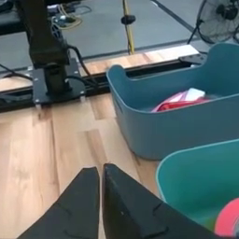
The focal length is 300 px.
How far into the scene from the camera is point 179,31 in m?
3.287

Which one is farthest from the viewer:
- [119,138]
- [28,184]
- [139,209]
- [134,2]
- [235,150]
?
[134,2]

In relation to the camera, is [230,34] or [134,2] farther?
[134,2]

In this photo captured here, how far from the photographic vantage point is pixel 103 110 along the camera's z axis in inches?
27.04

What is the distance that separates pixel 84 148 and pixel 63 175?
75 mm

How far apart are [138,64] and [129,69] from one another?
59 millimetres

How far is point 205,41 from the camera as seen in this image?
2.870m

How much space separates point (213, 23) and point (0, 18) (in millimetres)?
2123

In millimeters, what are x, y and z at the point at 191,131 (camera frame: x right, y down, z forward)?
(114, 19, 512)

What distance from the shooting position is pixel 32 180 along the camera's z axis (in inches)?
20.49

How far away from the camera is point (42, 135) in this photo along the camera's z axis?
2.037ft

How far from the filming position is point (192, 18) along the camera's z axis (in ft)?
11.556

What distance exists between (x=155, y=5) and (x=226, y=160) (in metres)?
3.946

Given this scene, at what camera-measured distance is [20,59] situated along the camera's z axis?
2.858 m

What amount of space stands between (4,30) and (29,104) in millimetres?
542

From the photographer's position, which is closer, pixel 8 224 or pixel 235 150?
pixel 235 150

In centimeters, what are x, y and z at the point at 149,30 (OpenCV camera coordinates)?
(31.3, -96.6, 338.2)

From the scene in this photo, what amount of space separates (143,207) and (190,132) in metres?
0.452

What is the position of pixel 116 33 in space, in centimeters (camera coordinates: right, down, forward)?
(-4.9, -95.1, 338.1)

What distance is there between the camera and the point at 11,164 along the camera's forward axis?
0.553 m

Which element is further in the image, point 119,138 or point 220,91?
point 220,91

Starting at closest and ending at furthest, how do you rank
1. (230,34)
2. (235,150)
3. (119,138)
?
(235,150) → (119,138) → (230,34)

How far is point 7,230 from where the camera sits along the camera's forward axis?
0.438m
